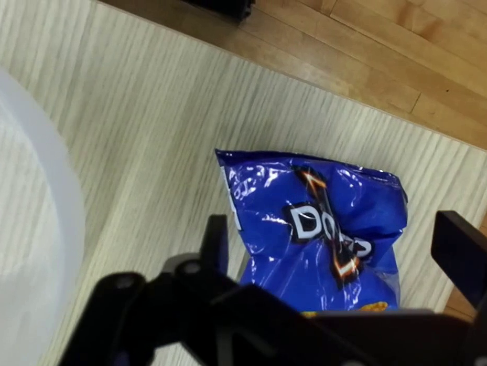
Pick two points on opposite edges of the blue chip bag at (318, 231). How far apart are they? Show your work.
Actual span ~ 9.6 cm
Endpoints: (239, 230), (400, 234)
Apparent span = sqrt((400 - 239)**2 + (234 - 230)**2) = 161 px
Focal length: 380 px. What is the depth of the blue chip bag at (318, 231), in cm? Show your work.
Distance from the camera = focal length * actual span / apparent span = 380 * 9.6 / 161 = 22.7 cm
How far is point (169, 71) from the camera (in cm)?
23.7
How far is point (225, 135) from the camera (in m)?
0.24
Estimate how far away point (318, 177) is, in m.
0.21
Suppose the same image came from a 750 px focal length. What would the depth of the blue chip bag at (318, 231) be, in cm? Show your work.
Distance from the camera = focal length * actual span / apparent span = 750 * 9.6 / 161 = 44.7 cm
